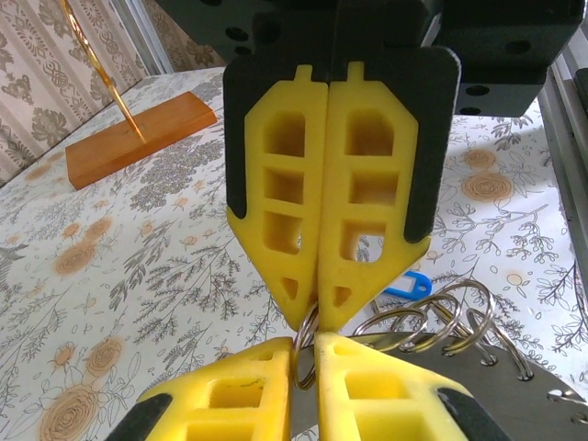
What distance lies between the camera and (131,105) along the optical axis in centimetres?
66.1

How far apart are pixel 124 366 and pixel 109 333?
0.038 m

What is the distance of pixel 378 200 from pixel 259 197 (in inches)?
1.15

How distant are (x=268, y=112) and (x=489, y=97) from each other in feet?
0.239

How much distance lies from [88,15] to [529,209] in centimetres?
78.3

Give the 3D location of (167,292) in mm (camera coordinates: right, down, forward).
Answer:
(-109, 60, 301)

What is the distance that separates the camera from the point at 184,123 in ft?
1.654

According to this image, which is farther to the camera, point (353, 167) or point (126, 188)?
point (126, 188)

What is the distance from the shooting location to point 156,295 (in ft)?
0.989

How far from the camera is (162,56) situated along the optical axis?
785 mm

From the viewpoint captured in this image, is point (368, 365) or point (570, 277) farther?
point (570, 277)

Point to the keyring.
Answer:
(433, 339)

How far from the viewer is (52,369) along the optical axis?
0.271m

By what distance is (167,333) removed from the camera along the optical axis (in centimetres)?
27.0

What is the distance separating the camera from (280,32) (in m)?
0.084

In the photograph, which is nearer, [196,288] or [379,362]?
[379,362]

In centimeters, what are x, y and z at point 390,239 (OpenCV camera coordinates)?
(2.1, 0.4, 8.1)

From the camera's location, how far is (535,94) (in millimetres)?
106
